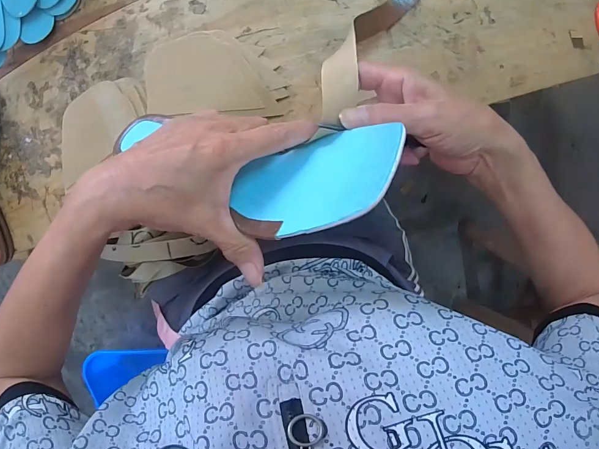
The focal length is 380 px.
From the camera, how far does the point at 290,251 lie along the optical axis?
0.451 metres

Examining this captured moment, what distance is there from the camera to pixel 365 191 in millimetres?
199

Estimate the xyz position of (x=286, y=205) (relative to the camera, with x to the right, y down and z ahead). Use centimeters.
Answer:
(-0.8, -1.2, 23.7)

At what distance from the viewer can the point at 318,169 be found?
0.785ft

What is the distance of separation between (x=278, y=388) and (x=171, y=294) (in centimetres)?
32.6

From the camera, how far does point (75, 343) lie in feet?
4.169

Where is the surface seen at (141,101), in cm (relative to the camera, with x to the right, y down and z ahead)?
(-16.5, -12.7, 35.3)

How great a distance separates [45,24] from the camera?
0.329 meters

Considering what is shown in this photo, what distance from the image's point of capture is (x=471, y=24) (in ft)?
1.158

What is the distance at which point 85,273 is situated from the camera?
0.739ft

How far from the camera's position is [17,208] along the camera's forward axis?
389mm

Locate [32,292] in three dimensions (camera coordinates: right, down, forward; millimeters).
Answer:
(-182, 52, 210)

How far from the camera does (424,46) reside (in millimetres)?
358

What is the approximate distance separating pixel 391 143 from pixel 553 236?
0.183 m
